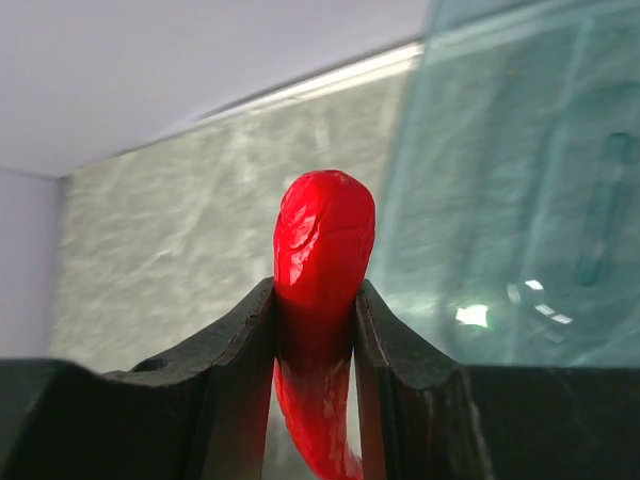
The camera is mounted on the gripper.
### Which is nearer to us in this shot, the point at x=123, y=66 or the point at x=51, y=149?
the point at x=123, y=66

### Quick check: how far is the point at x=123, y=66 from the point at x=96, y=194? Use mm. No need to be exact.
321 millimetres

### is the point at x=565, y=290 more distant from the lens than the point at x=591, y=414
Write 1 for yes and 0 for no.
1

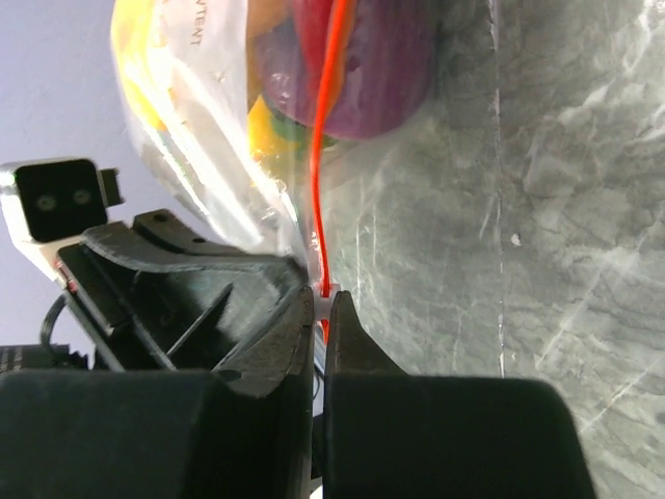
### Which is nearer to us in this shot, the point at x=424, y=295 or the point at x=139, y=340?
the point at x=139, y=340

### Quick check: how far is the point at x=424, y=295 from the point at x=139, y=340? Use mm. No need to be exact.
166 millimetres

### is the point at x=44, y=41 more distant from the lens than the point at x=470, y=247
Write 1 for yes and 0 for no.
1

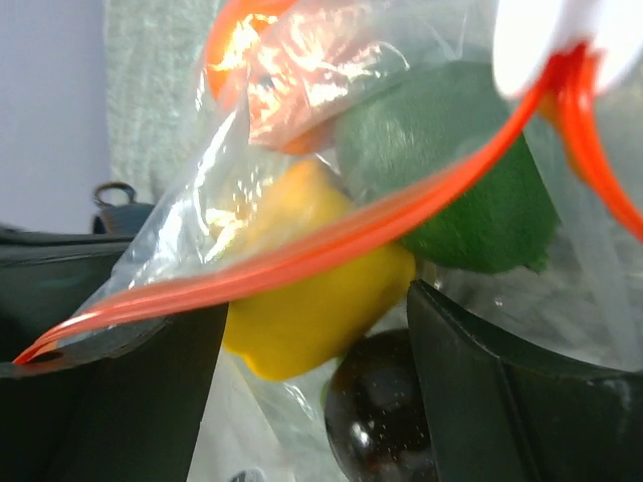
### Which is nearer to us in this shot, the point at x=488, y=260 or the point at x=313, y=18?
the point at x=488, y=260

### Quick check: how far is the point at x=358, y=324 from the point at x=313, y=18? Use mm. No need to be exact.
119 millimetres

